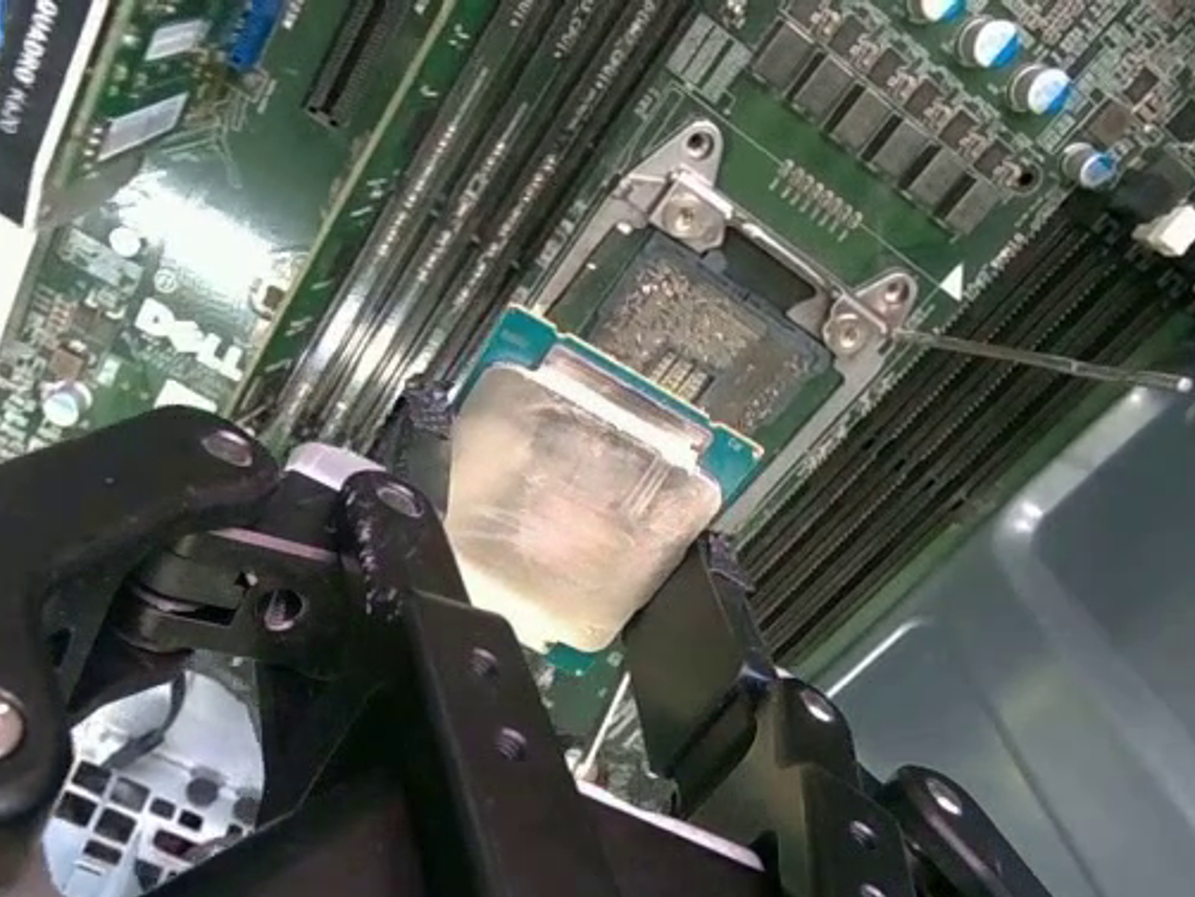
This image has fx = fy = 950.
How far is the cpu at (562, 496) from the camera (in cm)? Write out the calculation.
True size ≈ 4.2 cm
Edges: (451, 429), (677, 565)
Size in pixels = √((677 - 451)² + (565 - 429)²) = 264 px
Depth = focal length · true size / size in pixels = 950 · 4.2 / 264 = 15.1 cm
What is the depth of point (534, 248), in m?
0.20
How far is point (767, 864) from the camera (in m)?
0.09
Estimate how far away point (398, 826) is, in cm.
7.4
